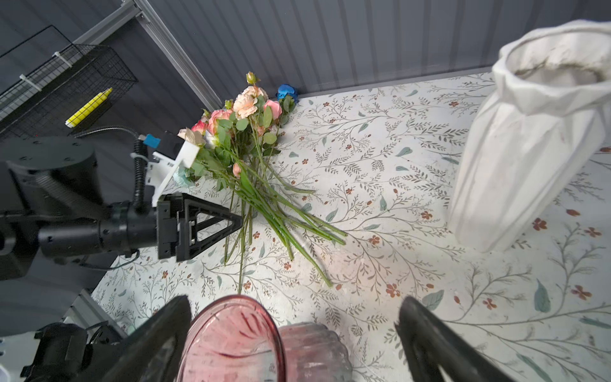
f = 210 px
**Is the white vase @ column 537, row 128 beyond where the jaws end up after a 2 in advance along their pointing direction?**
Yes.

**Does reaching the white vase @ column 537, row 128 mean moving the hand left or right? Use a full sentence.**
With the gripper as reference, the white vase @ column 537, row 128 sits to the right.

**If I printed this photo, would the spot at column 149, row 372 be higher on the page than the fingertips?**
No.

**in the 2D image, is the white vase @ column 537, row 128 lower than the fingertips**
No.

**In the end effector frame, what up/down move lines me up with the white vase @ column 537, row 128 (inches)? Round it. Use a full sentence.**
The TCP, moving up or down in the tool frame to center on the white vase @ column 537, row 128, needs to go 2 in up.

